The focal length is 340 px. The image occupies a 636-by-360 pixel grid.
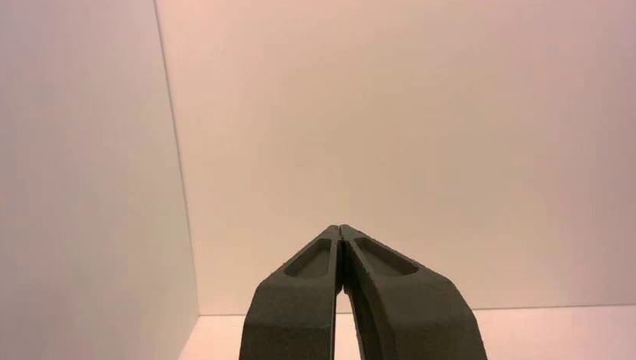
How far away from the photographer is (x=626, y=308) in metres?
0.670

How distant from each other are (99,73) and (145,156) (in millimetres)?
134

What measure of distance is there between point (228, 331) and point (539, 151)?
0.667 meters

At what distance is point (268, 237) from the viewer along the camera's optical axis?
2.089 feet

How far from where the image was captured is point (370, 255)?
0.105 m

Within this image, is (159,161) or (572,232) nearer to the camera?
(159,161)

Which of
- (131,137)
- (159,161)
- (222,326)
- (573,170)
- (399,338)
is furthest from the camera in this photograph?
(222,326)

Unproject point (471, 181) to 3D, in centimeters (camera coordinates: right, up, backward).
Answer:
(27.7, -0.4, -59.9)

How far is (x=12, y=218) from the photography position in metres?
0.287

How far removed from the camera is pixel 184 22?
52.9 cm

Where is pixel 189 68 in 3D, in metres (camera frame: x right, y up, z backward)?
(-0.212, 0.185, -0.548)

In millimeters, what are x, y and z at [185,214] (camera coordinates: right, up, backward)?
(-247, -64, -624)

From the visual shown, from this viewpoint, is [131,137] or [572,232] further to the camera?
[572,232]

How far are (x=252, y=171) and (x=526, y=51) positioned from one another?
49.6cm

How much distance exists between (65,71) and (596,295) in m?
0.962

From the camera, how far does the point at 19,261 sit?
29.3cm

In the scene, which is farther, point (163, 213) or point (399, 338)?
point (163, 213)

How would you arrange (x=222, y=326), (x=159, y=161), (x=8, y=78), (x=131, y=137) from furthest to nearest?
(x=222, y=326) > (x=159, y=161) > (x=131, y=137) > (x=8, y=78)

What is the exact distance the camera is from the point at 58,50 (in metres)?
0.338

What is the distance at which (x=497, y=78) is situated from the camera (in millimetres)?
545

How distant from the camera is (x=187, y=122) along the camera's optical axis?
575 mm

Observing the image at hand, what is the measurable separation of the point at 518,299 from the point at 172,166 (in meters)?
0.722

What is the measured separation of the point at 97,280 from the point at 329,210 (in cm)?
36.8
